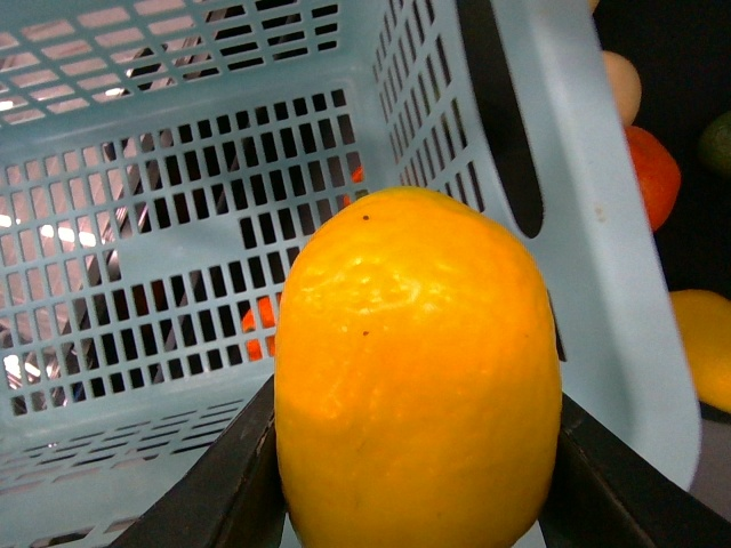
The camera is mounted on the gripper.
distance from the spot at pixel x=416, y=351 to the lemon located at x=417, y=378?
Answer:
4 millimeters.
depth of the lemon located at x=417, y=378
Answer:
63 millimeters.
Farther one, the spot at pixel x=488, y=272 or the spot at pixel x=604, y=247?
Answer:
The spot at pixel x=604, y=247.
I need to know: is the spot at pixel x=416, y=351 over 100 millimeters from the camera?
Answer:
No.
Looking at this photo, is the spot at pixel x=217, y=488 or the spot at pixel x=385, y=103 farther from where the picture was taken?
Answer:
The spot at pixel x=385, y=103.
